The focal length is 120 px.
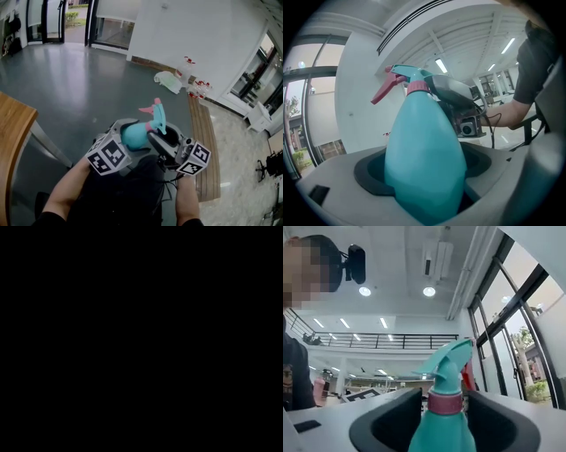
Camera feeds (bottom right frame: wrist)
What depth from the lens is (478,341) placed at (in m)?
4.031

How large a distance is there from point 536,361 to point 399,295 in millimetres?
5086

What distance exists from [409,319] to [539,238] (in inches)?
200.70

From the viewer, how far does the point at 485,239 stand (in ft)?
8.119

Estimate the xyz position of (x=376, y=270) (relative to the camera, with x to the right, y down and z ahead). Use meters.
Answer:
(-1.802, -2.417, 3.991)

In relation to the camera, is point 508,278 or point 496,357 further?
point 496,357

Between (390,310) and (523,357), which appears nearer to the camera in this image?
(523,357)

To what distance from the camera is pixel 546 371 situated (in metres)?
1.476

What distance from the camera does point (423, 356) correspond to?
4654 millimetres

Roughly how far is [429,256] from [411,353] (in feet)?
11.203

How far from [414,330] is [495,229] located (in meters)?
4.499

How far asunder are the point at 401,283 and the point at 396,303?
110.7 cm

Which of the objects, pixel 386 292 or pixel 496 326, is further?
pixel 386 292

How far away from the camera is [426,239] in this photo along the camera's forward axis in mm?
3021

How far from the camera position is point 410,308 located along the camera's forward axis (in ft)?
17.904

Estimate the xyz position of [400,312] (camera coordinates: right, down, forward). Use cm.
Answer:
(-113.2, -125.5, 566.8)

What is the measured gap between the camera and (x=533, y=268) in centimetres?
158.7

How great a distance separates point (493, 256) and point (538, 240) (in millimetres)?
1855

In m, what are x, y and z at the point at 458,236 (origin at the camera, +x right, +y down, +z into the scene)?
(0.912, -3.093, 2.892)

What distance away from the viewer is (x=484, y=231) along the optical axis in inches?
89.25

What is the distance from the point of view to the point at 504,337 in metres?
2.799

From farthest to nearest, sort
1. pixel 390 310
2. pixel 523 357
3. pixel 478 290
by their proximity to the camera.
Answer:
pixel 390 310
pixel 478 290
pixel 523 357

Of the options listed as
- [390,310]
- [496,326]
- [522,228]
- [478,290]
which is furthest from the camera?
[390,310]
